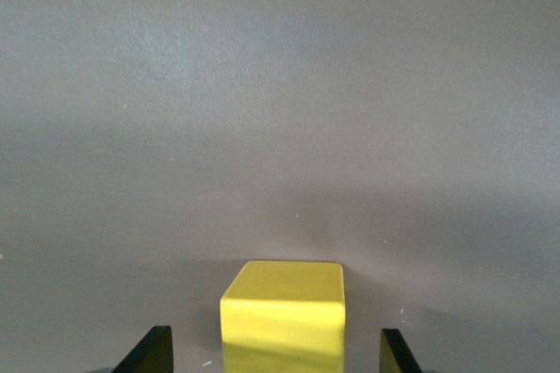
**Alignment to the yellow block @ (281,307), two components please: lateral and vertical. Give it in centimetres. Just the number. Count right and down as positive.**
(0.2, -2.3)

